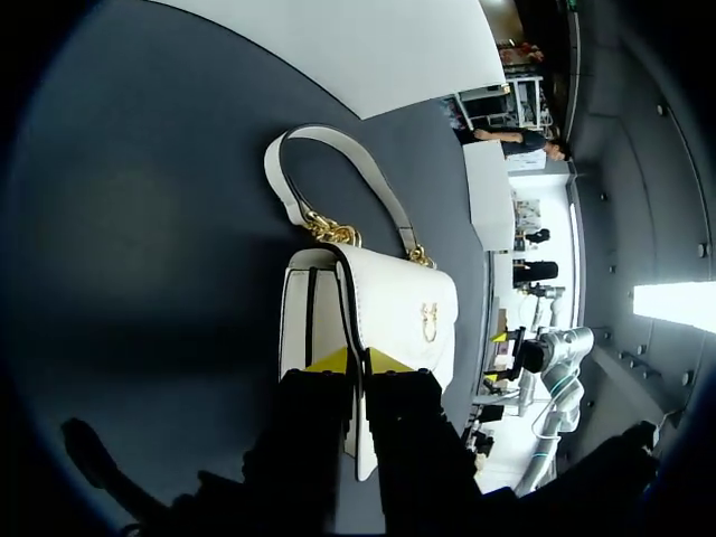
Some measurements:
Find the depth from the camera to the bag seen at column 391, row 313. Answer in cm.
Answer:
13.9
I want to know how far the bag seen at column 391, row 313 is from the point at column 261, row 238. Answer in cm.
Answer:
8.9
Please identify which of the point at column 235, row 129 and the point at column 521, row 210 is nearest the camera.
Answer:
point at column 235, row 129
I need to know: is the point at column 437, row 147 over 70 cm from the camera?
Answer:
no
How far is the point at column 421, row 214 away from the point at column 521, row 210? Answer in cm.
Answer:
542.3
